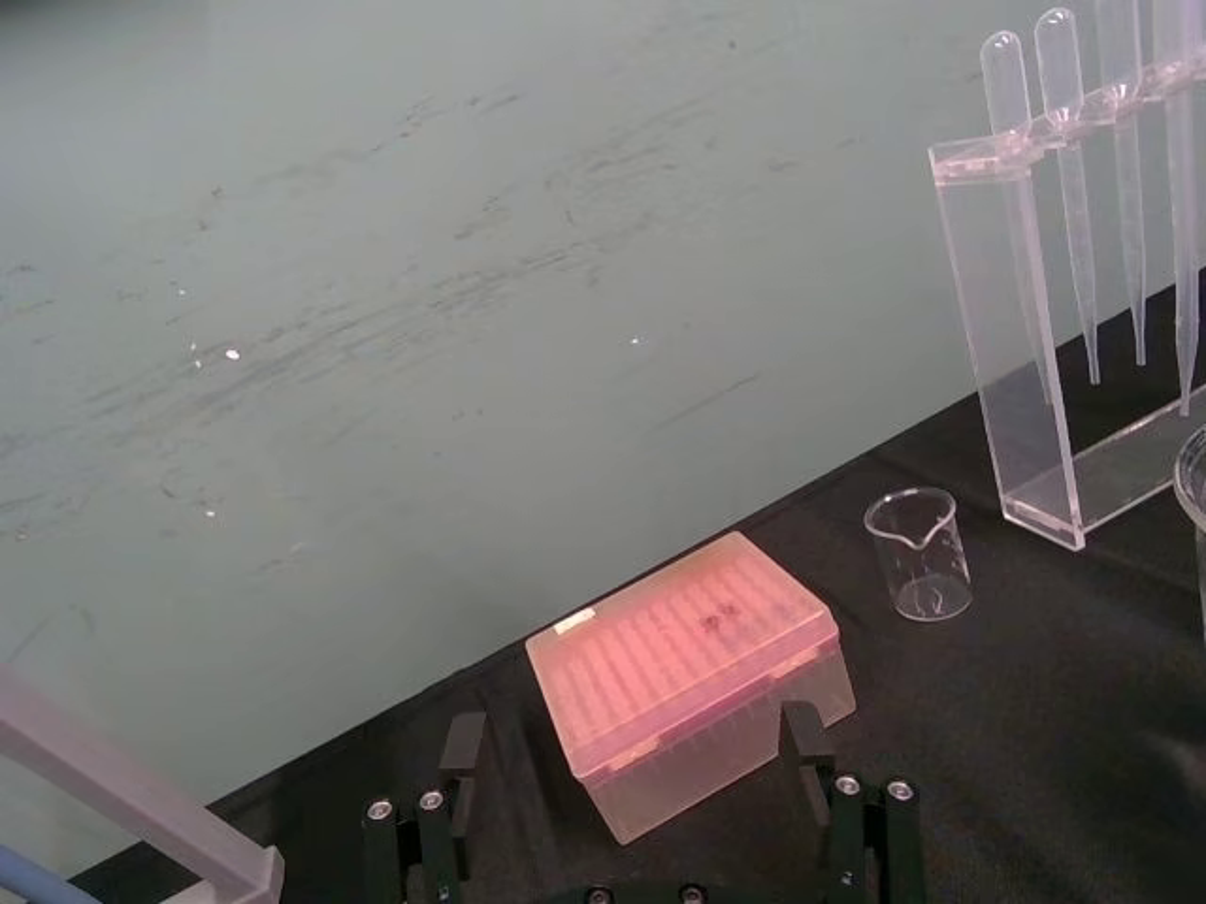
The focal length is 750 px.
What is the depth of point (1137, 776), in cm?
22.8
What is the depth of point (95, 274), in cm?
52.6
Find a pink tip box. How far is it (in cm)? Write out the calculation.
Position in the image: (688, 680)
Edge pixels: (563, 749), (828, 606)
Apparent size = sqrt((828 - 563)**2 + (749 - 606)**2) = 301 px
True size ~ 11.4 cm
Depth = focal length * true size / apparent size = 750 * 11.4 / 301 = 28.4 cm
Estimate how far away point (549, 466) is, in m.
0.674
